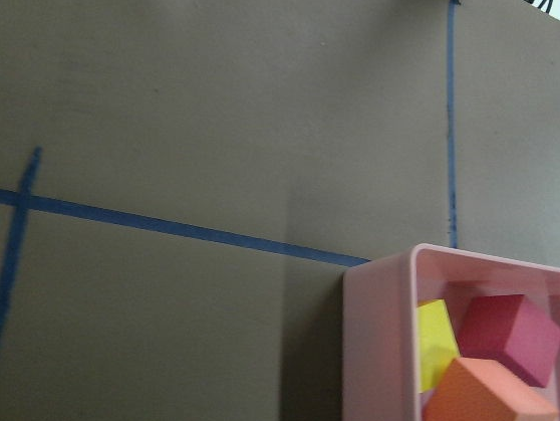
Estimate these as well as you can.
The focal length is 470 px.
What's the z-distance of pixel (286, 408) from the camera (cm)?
37.8

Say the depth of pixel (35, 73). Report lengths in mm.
391

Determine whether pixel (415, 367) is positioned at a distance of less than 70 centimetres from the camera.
Yes.

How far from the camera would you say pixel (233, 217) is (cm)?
40.9

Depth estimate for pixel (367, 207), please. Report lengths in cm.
45.2

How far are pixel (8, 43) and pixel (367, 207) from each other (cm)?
34.9

